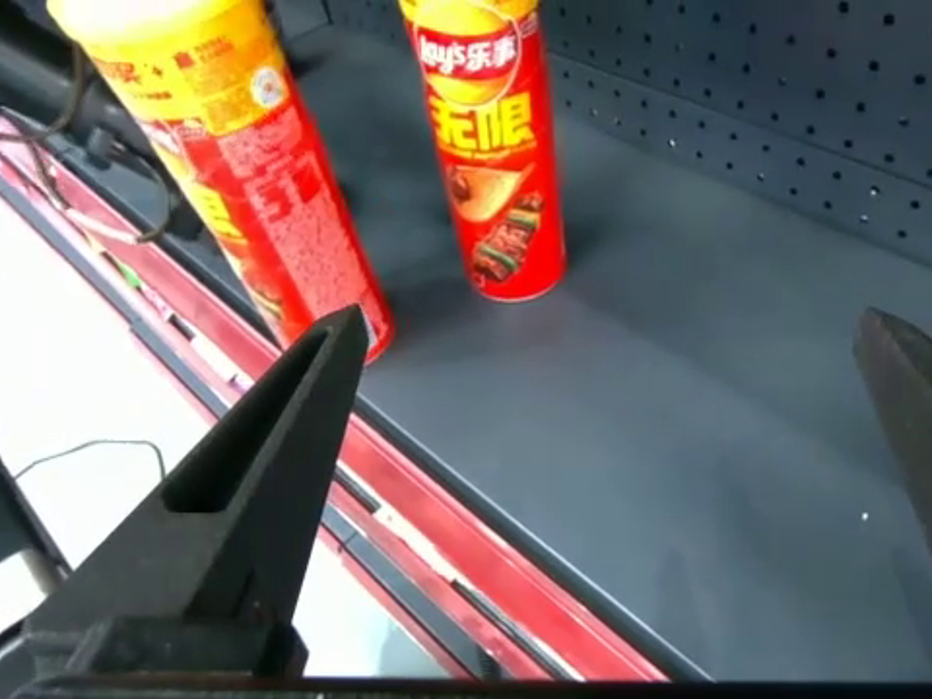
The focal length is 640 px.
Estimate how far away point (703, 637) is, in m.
0.268
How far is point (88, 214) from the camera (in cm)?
51.7
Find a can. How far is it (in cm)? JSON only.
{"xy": [187, 55], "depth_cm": 21.7}
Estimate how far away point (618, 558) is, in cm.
29.2
